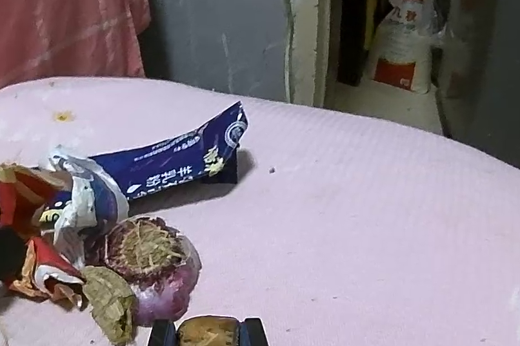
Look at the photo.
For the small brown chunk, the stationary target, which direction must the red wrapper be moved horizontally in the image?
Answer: Right.
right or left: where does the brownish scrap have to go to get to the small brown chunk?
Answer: Right.
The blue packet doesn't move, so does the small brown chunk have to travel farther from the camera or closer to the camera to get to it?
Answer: Farther.
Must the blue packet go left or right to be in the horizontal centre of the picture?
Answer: Right.
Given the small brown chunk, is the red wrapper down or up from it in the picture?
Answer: Up.
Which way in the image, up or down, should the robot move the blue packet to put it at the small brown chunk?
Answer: Down.
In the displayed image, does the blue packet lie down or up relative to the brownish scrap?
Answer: Up.
